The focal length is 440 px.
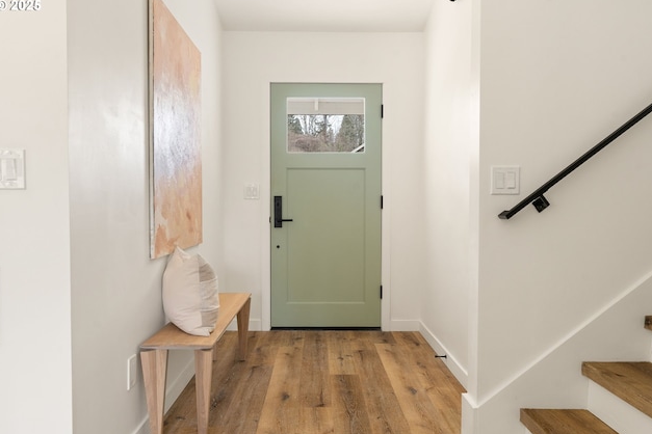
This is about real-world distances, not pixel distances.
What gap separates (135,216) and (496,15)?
5.69ft

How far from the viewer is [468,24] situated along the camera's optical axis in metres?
2.56

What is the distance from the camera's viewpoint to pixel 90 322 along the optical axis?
1500 mm

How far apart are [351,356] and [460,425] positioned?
109 centimetres

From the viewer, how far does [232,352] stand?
3.20 metres

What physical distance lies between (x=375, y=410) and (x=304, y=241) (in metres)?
1.75

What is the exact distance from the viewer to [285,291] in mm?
3793

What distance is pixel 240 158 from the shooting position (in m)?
3.74

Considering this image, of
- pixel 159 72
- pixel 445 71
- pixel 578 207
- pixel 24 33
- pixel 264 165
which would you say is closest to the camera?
pixel 24 33

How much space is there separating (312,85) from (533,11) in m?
2.18

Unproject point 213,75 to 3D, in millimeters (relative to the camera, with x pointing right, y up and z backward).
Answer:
(-865, 1093, -3392)

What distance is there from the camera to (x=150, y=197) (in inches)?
80.7

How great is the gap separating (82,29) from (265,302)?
2695 millimetres

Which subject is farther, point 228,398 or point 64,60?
point 228,398

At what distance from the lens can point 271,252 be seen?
3773mm

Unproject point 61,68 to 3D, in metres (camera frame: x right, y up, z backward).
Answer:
(-0.81, 0.46, -1.35)

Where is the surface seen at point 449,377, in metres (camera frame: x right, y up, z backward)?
(0.77, -1.00, -2.74)

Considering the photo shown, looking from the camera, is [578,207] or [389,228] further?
[389,228]

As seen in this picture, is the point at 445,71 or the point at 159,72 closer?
the point at 159,72

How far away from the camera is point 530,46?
5.97 feet

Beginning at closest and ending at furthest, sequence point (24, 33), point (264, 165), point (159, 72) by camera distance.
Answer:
1. point (24, 33)
2. point (159, 72)
3. point (264, 165)

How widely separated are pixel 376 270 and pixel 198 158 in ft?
5.86

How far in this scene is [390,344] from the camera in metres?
3.43
